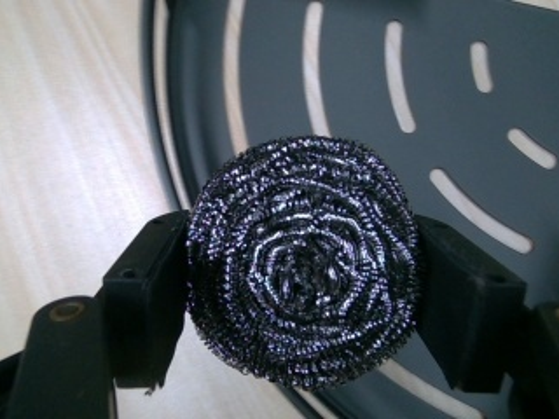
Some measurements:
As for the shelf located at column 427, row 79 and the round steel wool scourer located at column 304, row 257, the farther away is the shelf.
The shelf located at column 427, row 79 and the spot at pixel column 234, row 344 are 16.5 centimetres apart.
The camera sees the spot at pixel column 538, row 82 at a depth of 18.3 centimetres.
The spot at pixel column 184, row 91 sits 18.9 centimetres from the camera.
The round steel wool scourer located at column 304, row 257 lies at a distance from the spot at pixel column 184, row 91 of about 14.8 centimetres.
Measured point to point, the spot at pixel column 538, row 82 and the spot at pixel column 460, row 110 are 3.7 centimetres apart.
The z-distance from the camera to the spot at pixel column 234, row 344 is 7.0 centimetres.
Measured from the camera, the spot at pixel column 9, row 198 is 19.0 centimetres away.
